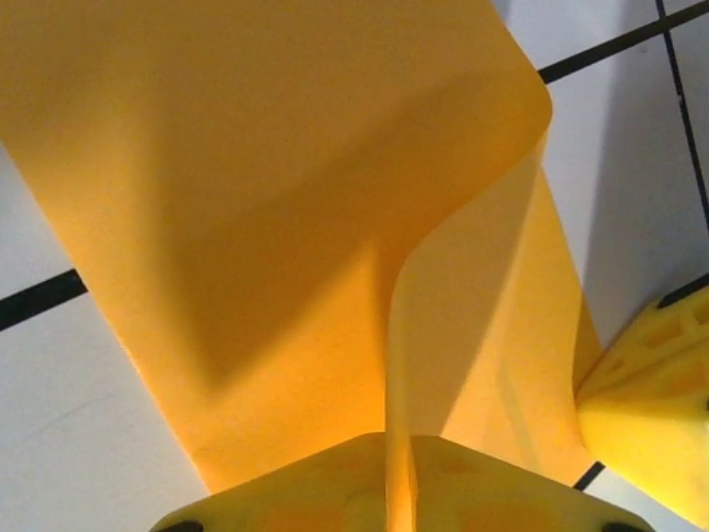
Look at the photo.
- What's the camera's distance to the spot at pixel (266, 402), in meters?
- 0.102m.
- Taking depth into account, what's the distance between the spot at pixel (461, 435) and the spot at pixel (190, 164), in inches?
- 3.1in.
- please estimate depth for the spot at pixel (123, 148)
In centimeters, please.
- 8.8cm.
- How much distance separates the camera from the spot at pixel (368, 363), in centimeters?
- 11.2cm.
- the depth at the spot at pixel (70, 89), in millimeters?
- 84mm.
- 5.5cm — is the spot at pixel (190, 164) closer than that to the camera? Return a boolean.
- False
